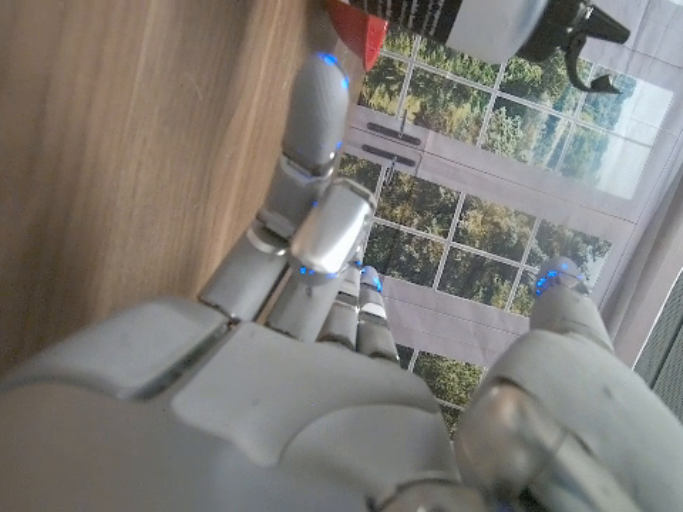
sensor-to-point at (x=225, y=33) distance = 19 cm
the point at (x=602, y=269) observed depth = 72 cm
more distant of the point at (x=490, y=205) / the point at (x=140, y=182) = the point at (x=490, y=205)
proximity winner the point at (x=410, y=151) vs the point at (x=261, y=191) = the point at (x=261, y=191)
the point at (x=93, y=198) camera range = 14 cm
